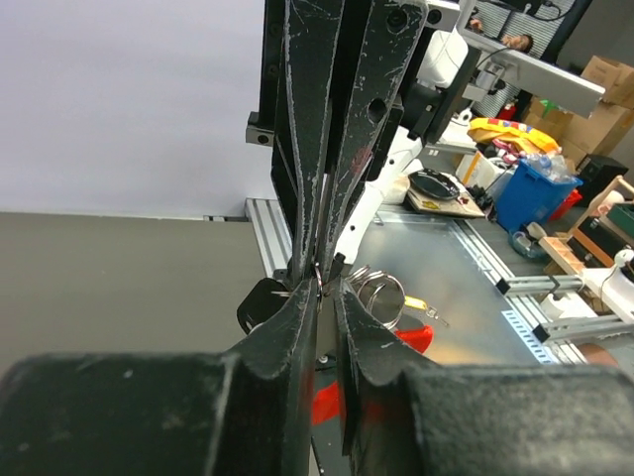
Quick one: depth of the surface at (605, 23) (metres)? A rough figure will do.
3.61m.
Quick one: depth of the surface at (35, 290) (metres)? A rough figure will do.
0.53m.
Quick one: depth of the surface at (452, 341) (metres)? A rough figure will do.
0.68m.
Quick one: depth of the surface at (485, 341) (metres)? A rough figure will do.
0.71m.
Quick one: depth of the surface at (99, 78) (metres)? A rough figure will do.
0.59m.
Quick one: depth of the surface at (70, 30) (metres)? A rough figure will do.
0.54m.
